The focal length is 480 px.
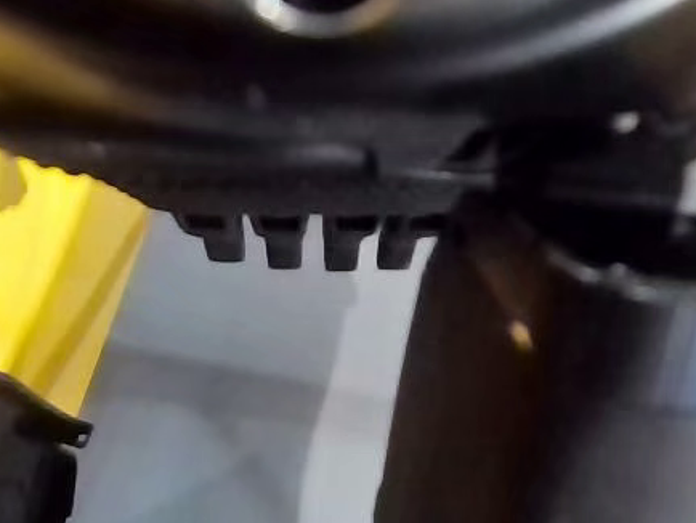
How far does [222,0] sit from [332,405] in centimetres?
79.6

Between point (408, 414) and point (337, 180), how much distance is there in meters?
0.034

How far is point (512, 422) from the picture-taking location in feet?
0.151

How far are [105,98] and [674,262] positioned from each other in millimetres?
59

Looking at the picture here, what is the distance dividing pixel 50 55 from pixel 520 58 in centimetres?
4.4

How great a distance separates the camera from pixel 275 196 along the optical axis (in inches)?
2.70

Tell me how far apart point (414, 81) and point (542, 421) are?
0.033 meters

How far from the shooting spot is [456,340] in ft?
0.188

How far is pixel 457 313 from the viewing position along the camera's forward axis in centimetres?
5.8

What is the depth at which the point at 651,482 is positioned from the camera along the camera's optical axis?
0.043 m

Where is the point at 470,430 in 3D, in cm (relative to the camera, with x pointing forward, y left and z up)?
(5.2, -1.3, -1.9)

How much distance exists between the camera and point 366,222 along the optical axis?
114 mm

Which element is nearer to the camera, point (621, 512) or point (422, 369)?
point (621, 512)

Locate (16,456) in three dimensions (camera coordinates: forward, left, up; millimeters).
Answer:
(225, 167, -98)

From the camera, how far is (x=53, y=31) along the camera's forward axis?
0.149ft

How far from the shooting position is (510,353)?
47mm

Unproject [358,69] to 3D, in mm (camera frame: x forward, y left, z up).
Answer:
(47, -1, 18)

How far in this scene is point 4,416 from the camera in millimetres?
203

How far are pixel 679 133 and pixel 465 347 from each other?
0.033 meters
